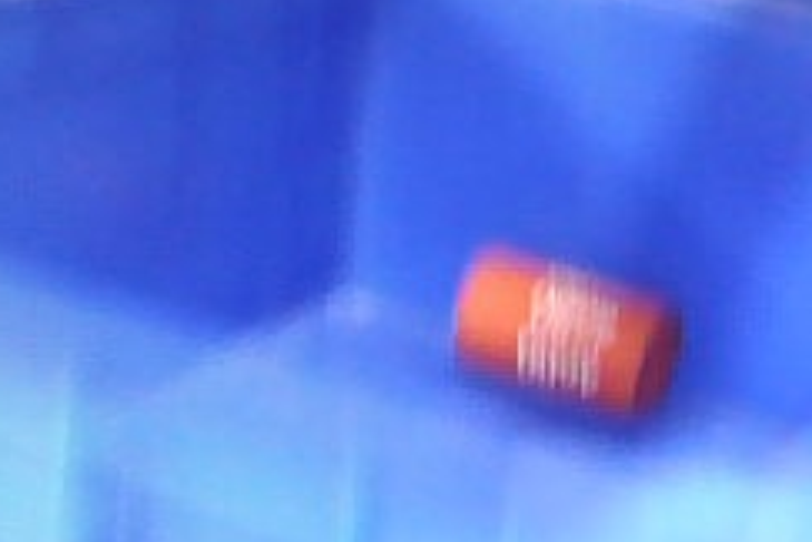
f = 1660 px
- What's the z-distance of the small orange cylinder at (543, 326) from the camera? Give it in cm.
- 61.7 cm.
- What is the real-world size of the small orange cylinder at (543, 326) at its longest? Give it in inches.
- 3.3 in.
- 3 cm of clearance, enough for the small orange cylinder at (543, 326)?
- No.
